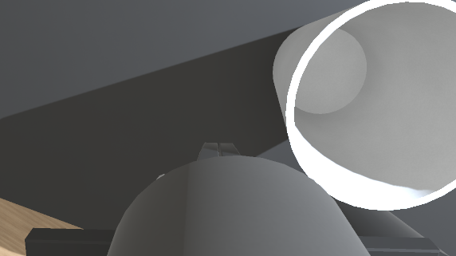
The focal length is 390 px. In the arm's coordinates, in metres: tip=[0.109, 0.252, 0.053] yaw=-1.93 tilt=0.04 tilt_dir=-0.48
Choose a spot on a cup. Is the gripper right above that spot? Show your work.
Cup: at (375, 100)
Where the gripper would land: (212, 108)
Error right in the image ~ 0.091 m
Error up in the image ~ 0.012 m
Image right, in the arm's axes = (cos(yaw), sin(yaw)) = (cos(-1.93), sin(-1.93)) = (-0.352, -0.936)
Image up, in the arm's axes = (-sin(yaw), cos(yaw)) = (0.936, -0.352)
Move = error right * image right + error up * image up = 0.091 * (-0.352, -0.936) + 0.012 * (0.936, -0.352) = (-0.021, -0.089) m
New position = tip + move = (0.109, 0.252) + (-0.021, -0.089) = (0.088, 0.163) m
Length of the move = sqrt((-0.021)**2 + (-0.089)**2) = 0.091 m
Lined up (within 0.02 m)? 0.091 >= 0.02, so no
